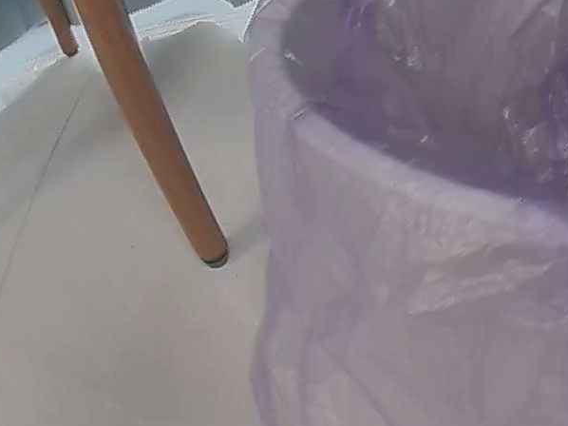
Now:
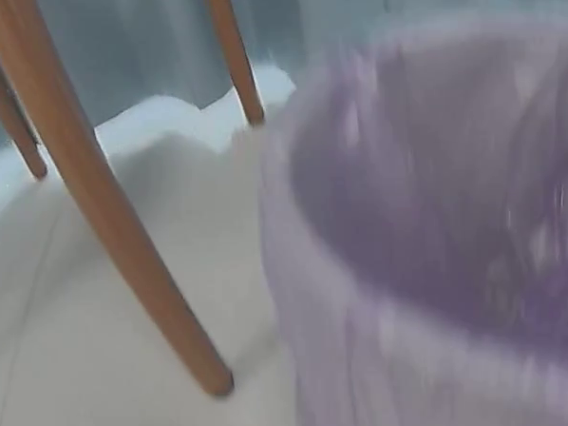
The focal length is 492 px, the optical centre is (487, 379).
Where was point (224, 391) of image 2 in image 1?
[218, 260]
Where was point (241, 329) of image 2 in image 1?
[243, 206]
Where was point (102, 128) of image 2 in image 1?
[137, 14]
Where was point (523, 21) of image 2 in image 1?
out of view
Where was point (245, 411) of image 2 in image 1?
[235, 280]
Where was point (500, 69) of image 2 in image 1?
out of view
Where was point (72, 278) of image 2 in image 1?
[89, 149]
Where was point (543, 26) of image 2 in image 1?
out of view
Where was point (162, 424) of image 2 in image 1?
[157, 286]
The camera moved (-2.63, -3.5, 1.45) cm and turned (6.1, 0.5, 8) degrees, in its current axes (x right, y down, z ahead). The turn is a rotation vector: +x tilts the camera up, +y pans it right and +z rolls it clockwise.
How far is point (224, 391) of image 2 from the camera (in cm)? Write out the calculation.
Match in image 1: (218, 260)
Lens distortion: too large to triangulate
Depth ≈ 35.9 cm
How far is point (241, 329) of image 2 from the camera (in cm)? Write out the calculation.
Match in image 1: (243, 206)
Lens distortion: too large to triangulate
Depth ≈ 40.0 cm
